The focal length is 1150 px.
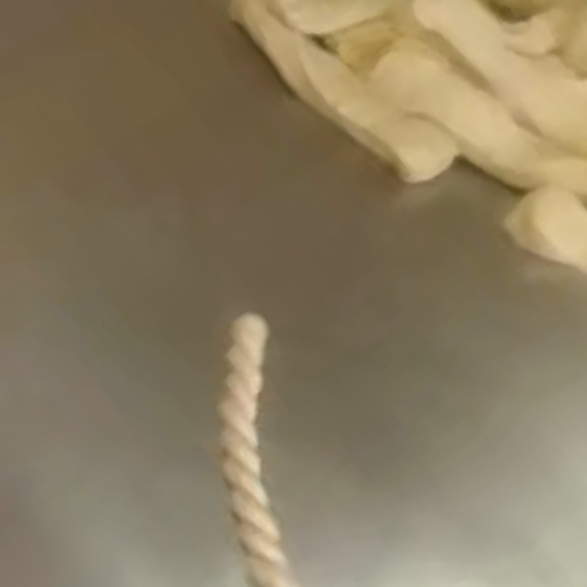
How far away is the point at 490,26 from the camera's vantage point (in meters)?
0.596

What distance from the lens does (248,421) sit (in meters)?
0.497

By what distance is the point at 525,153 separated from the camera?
57.5cm

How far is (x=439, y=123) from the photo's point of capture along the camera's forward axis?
0.585 meters

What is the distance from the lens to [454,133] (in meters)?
0.584

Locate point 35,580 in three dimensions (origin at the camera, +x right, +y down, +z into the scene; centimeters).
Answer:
(-10.1, 11.2, 46.7)

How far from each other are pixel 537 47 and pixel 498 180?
0.307 feet

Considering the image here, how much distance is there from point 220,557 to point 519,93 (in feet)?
0.980

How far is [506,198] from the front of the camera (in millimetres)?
585

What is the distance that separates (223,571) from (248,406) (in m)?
0.071

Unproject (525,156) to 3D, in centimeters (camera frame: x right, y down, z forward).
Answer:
(11.8, -7.0, 57.5)

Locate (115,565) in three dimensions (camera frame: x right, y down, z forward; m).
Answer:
(-0.070, 0.107, 0.469)

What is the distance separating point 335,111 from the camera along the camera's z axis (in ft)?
1.932

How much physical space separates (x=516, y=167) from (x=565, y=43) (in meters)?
0.093

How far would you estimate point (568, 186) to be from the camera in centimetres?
56.4

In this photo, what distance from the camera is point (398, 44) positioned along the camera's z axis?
59.8cm
